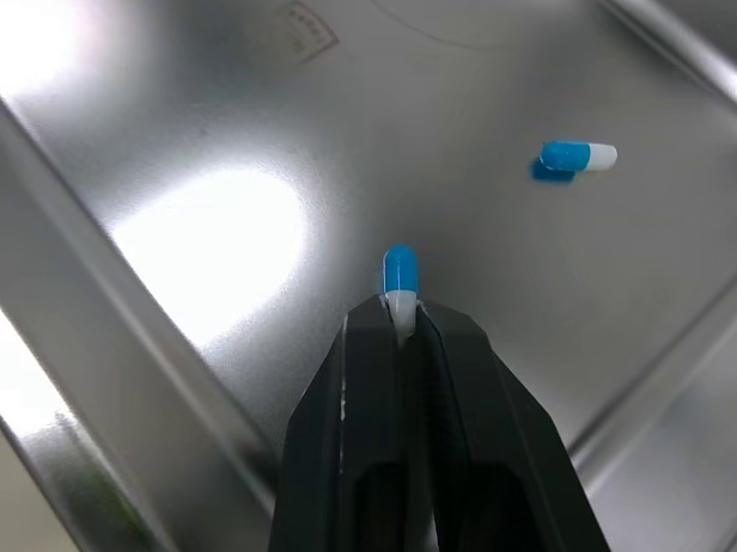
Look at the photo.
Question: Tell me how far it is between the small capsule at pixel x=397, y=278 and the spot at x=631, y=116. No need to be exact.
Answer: ~4 inches

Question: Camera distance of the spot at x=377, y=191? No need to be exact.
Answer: ~5 inches

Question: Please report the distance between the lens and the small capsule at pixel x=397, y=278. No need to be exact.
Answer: ~4 inches

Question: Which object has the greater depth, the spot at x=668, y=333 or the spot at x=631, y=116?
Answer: The spot at x=631, y=116

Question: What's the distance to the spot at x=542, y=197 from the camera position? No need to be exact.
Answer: ~5 inches

